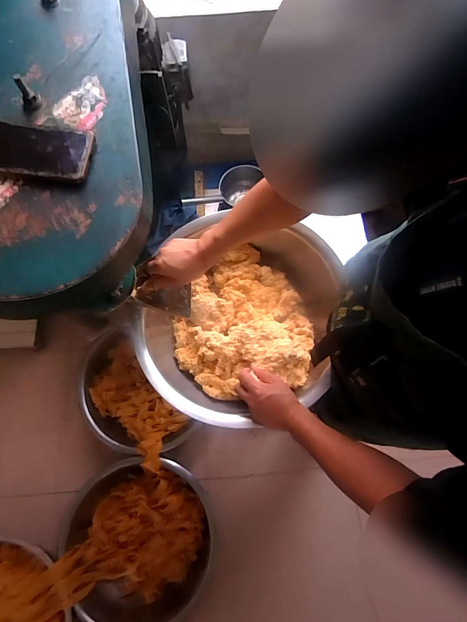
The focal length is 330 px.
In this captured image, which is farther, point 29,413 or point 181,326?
point 29,413

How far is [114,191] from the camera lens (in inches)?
16.27

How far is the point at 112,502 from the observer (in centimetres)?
125.8

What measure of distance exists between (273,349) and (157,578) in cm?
105.7

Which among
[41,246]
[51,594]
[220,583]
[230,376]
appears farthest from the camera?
[220,583]

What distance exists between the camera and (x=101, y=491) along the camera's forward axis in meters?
1.255

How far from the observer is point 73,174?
0.405 meters

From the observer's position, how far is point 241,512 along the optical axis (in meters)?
1.315

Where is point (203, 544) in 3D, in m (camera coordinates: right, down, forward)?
(-0.111, 0.869, 1.222)

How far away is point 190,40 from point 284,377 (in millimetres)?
896

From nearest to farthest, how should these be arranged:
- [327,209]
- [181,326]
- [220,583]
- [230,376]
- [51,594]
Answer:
[327,209] → [230,376] → [181,326] → [51,594] → [220,583]

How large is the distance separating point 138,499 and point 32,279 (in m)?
1.145

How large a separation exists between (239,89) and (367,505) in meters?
1.113

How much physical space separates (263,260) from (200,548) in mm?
1093

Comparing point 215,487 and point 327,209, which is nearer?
point 327,209

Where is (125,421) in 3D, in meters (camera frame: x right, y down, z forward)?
(-0.437, 0.447, 1.327)

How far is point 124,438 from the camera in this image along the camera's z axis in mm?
1283

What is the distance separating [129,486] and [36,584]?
0.393 meters

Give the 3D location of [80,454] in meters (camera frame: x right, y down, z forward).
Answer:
(-0.647, 0.610, 1.390)

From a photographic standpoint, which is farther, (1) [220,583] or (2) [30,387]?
(2) [30,387]

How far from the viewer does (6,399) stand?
1450 mm

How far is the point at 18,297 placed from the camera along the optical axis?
14.23 inches

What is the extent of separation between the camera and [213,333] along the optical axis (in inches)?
29.46
